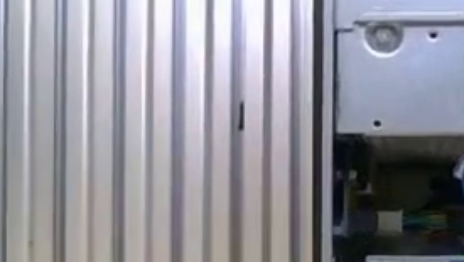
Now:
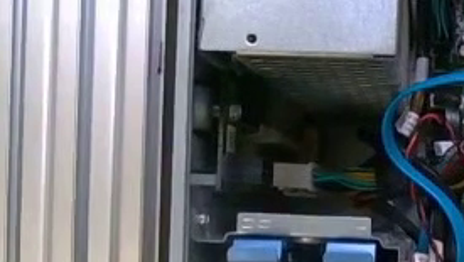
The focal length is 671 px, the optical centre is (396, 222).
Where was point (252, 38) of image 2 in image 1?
[377, 123]
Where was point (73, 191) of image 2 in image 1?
[172, 234]
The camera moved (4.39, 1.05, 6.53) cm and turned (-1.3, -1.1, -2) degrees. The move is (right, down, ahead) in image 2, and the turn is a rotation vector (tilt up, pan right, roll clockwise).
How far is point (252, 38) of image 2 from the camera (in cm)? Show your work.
Same point in image 1: (377, 123)
Lens distortion: small
Corrected for the turn = (377, 123) rotated by (1.3, 1.1, 2) degrees = (394, 107)
Shift in x = 394 - 252 = 142 px
Pixels from centre = 394 - 396 = -2 px
Depth = (focal length * move right - pixels from centre * move ahead) / shift = (671 * 4.39 - (-2) * 6.53) / 142 = (2945.69 - (-13.06)) / 142 = 2958.75 / 142 = 20.8 cm
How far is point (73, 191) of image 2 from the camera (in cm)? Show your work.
Same point in image 1: (172, 234)
Lens distortion: small
Corrected for the turn = (172, 234) rotated by (1.3, 1.1, 2) degrees = (186, 211)
Shift in x = 186 - 73 = 113 px
Pixels from centre = 186 - 396 = -210 px
Depth = (focal length * move right - pixels from centre * move ahead) / shift = (671 * 4.39 - (-210) * 6.53) / 113 = (2945.69 - (-1371.3)) / 113 = 4316.99 / 113 = 38.2 cm
